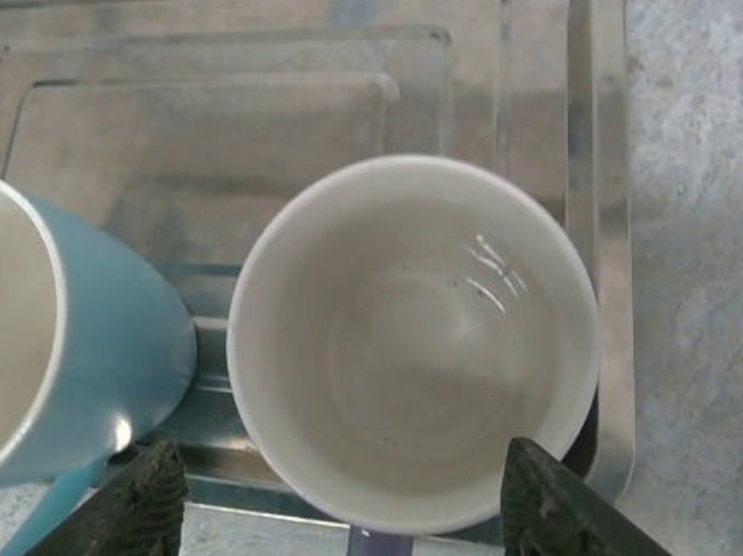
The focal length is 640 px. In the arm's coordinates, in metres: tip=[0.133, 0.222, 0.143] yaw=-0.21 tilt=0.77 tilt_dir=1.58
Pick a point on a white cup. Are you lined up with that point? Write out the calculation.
White cup: at (416, 324)
Where the gripper would land, going straight down: (425, 451)
Offset right in the image ≈ -0.001 m
Offset up in the image ≈ 0.044 m
Image right, in the arm's axes = (cos(yaw), sin(yaw)) = (cos(-0.21), sin(-0.21)) = (0.978, -0.208)
Image up, in the arm's axes = (-sin(yaw), cos(yaw)) = (0.208, 0.978)
Move = offset right × image right + offset up × image up = -0.001 × (0.978, -0.208) + 0.044 × (0.208, 0.978) = (0.008, 0.043) m
Goal = tip + move = (0.133, 0.222) + (0.008, 0.043) = (0.141, 0.265) m
Length of the move = √(0.008² + 0.043²) = 0.044 m
Lined up (within 0.02 m)? 0.044 ≥ 0.02, so no
